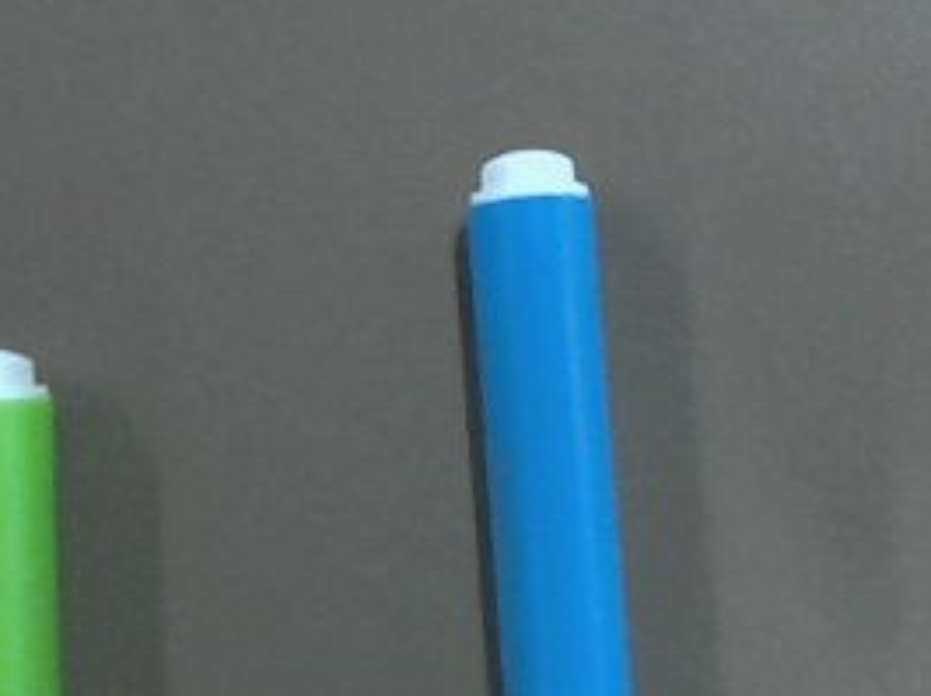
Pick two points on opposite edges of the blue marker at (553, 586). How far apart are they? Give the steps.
Actual size ≈ 1.5 cm
Opposite edges: (500, 590), (622, 581)
Size in pixels = √((622 - 500)² + (590 - 581)²) = 122 px
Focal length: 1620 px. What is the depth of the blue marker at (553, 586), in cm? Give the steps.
Distance = focal length · actual size / size in pixels = 1620 · 1.5 / 122 = 19.9 cm
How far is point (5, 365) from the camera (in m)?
0.200
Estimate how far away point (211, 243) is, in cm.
21.2
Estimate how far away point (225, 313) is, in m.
0.211
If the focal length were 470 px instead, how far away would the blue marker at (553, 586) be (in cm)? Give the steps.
Distance = focal length · actual size / size in pixels = 470 · 1.5 / 122 = 5.8 cm
